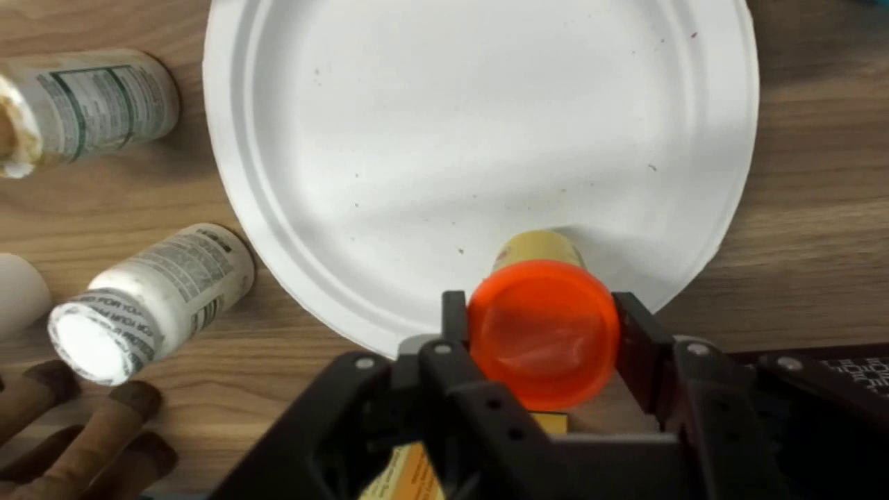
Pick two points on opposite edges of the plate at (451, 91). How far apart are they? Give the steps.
Actual span ≈ 21.6 cm
Edges: (221, 178), (746, 178)
Span in pixels = 746 − 221 = 525 px
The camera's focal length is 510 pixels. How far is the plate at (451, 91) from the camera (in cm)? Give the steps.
Depth = focal length × actual span ÷ span in pixels = 510 × 21.6 ÷ 525 = 21.0 cm
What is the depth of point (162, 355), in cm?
22.3
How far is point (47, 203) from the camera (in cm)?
29.5
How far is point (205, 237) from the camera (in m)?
0.254
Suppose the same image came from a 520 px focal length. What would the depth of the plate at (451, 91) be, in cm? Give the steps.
Depth = focal length × actual span ÷ span in pixels = 520 × 21.6 ÷ 525 = 21.4 cm
